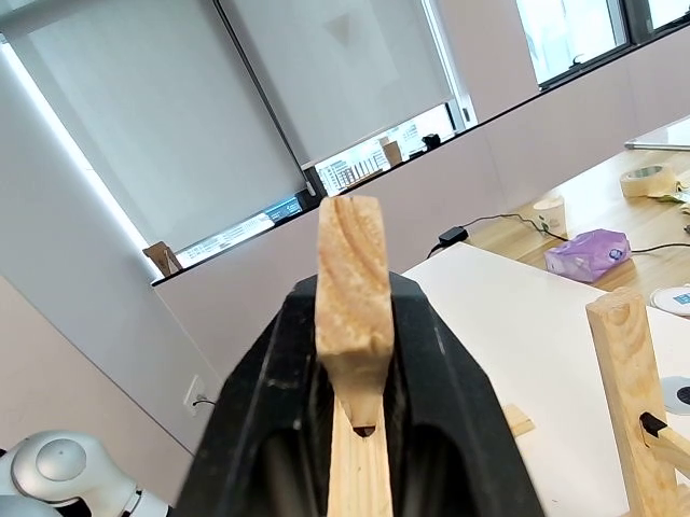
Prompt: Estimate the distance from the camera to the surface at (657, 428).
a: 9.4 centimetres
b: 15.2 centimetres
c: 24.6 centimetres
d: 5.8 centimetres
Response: c

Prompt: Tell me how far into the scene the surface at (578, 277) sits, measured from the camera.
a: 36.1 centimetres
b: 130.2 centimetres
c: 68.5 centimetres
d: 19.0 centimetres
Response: c

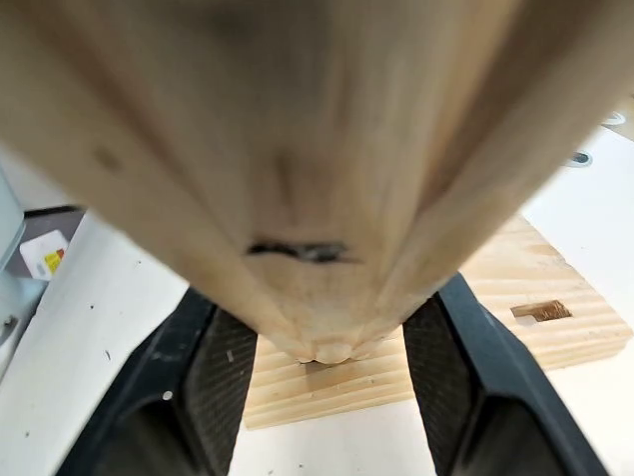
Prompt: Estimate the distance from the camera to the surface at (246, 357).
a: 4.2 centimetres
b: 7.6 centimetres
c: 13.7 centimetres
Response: b

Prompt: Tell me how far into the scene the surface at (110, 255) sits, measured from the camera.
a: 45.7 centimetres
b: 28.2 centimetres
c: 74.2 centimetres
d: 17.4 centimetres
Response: b

